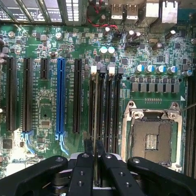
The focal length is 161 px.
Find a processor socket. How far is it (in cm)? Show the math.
Location: (153, 138)
Endpoints: (122, 134), (181, 136)
Apparent size = sqrt((181 - 122)^2 + (136 - 134)^2) = 59 px
Physical size ≈ 7.6 cm
Depth = focal length * physical size / apparent size = 161 * 7.6 / 59 = 20.7 cm
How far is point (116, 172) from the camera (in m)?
0.088
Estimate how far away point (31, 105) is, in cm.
19.5
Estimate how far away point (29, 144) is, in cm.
20.1
